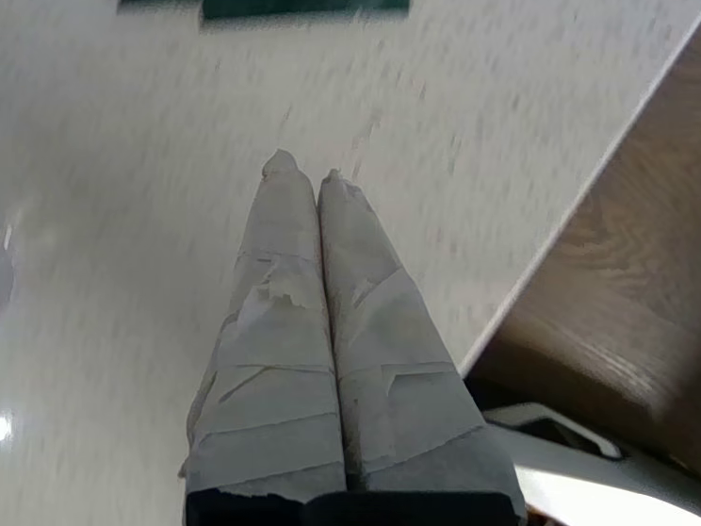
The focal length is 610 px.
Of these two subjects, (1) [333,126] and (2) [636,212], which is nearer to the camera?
(1) [333,126]

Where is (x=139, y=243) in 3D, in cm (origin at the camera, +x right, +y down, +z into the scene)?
(-9.4, -0.8, 25.9)

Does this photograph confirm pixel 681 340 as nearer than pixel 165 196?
No

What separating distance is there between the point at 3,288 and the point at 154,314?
7.4 centimetres

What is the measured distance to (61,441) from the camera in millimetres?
281

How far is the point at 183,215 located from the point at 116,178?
0.03 meters

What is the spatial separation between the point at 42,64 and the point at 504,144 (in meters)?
0.20

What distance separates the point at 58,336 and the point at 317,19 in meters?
0.18

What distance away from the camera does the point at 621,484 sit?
887 millimetres

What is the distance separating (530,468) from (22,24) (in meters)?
0.83

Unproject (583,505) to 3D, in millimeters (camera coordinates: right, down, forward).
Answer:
(307, 326, 884)

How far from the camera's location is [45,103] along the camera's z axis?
0.812ft

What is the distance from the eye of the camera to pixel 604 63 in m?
0.24

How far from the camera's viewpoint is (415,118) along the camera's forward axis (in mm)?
245

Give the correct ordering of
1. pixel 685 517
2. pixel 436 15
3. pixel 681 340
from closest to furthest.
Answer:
1. pixel 436 15
2. pixel 685 517
3. pixel 681 340

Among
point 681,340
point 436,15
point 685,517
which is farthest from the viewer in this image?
point 681,340

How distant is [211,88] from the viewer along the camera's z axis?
24.4 cm

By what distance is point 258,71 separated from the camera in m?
0.24

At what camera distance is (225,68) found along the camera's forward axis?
9.55 inches

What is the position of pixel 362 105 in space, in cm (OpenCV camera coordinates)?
(0.4, -6.3, 24.4)

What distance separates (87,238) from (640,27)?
23.7cm

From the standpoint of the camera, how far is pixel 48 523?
29.1cm

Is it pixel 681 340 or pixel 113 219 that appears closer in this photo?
pixel 113 219
